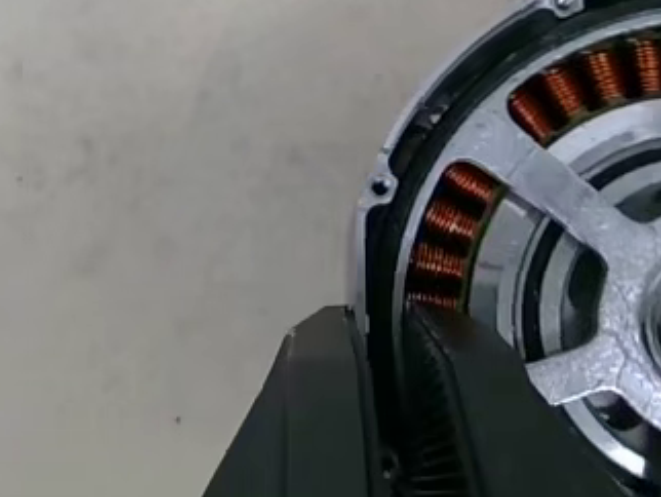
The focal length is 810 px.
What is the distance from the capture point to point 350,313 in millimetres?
88

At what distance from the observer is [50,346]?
6.66 inches

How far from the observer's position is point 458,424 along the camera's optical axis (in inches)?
2.79

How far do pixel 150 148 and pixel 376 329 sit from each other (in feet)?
0.293

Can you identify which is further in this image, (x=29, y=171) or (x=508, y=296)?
(x=29, y=171)

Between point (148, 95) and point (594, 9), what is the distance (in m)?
0.103

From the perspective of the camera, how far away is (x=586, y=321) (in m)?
0.101

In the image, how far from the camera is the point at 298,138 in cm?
16.3

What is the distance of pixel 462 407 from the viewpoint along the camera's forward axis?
72mm

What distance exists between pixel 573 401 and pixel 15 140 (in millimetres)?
136

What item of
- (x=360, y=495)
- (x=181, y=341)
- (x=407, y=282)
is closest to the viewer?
(x=360, y=495)

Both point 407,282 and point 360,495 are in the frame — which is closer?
point 360,495

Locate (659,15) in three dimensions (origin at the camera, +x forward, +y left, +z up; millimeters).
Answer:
(96, -39, 28)

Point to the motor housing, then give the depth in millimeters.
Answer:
(600, 77), 100 millimeters

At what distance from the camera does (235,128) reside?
0.166 m

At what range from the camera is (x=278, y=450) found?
69 millimetres

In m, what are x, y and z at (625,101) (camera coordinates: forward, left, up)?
(0.101, -0.036, 0.018)

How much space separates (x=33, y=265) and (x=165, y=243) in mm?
32
